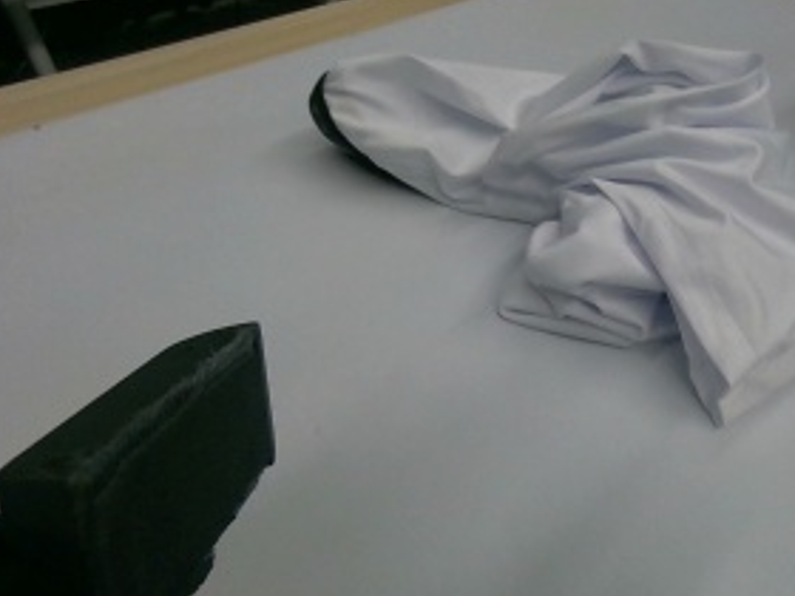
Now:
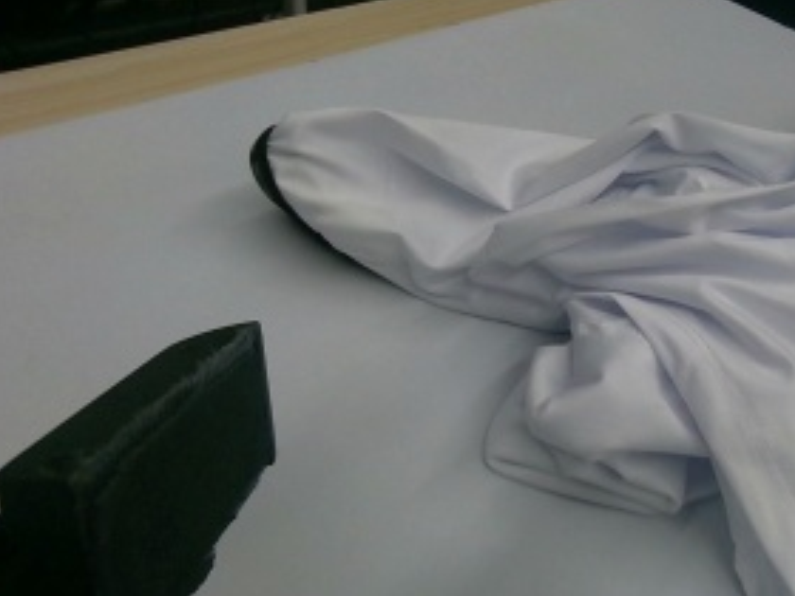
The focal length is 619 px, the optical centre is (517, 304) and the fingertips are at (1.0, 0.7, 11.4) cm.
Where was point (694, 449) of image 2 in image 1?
[652, 284]
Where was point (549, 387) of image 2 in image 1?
[540, 245]
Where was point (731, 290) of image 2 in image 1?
[680, 166]
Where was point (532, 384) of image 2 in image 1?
[529, 247]
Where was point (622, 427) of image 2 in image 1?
[594, 265]
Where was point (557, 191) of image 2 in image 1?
[551, 112]
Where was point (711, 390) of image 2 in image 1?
[661, 235]
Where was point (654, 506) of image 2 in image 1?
[628, 336]
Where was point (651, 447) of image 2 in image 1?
[618, 280]
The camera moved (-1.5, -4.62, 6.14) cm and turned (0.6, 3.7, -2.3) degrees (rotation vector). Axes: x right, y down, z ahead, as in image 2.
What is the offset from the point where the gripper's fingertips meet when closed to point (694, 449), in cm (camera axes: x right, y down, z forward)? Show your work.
Same point in image 1: (652, 284)
Lens distortion: small
With the camera's turn undone = (652, 284) rotated by (-0.6, -3.7, 2.3) degrees = (611, 295)
Disparity in y = 295 - 449 = -154 px
Pixels from centre = 295 - 304 = -9 px
Depth = (focal length * move down - pixels from centre * move ahead) / disparity = (619 * (-4.62) - (-9) * 6.14) / (-154) = (-2859.78 - (-55.26)) / (-154) = -2804.52 / (-154) = 18.2 cm
Right of the camera = (x - centre x) * depth / focal length = (694 - 517) * 18.2 / 619 = 5.2 cm
Down from the camera = (y - centre y) * depth / focal length = (449 - 304) * 18.2 / 619 = 4.3 cm
Offset = (right, down, depth) - fingertips = (5.2, 4.3, 18.2) - (1.0, 0.7, 11.4) = (4.2, 3.6, 6.8) cm
Would the fingertips close on that exact spot? no
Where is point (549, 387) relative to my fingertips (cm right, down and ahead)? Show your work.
Same point in image 1: (540, 245)
Lens distortion: small
With the camera's turn undone = (540, 245) rotated by (-0.6, -3.7, 2.3) degrees = (502, 252)
Disparity in y = 252 - 387 = -135 px
Pixels from centre = 252 - 304 = -52 px
Depth = (focal length * move down - pixels from centre * move ahead) / disparity = (619 * (-4.62) - (-52) * 6.14) / (-135) = (-2859.78 - (-319.28)) / (-135) = -2540.5 / (-135) = 18.8 cm
Right of the camera = (x - centre x) * depth / focal length = (549 - 517) * 18.8 / 619 = 1.0 cm
Down from the camera = (y - centre y) * depth / focal length = (387 - 304) * 18.8 / 619 = 2.5 cm
Offset = (right, down, depth) - fingertips = (1.0, 2.5, 18.8) - (1.0, 0.7, 11.4) = (0.0, 1.8, 7.4) cm
Would the fingertips close on that exact spot? no
